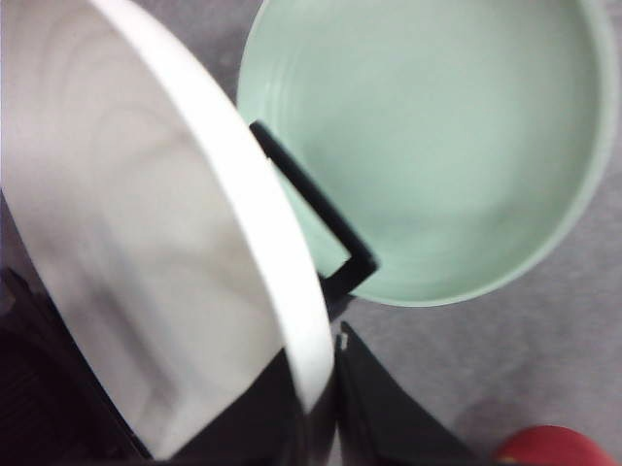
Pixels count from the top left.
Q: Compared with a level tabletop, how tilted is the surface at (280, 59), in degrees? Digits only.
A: 51
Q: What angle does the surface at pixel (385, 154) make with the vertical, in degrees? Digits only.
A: 37
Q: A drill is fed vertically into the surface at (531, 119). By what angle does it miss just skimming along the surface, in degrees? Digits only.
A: 19
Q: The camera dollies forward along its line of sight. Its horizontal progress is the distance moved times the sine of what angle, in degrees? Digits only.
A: 23
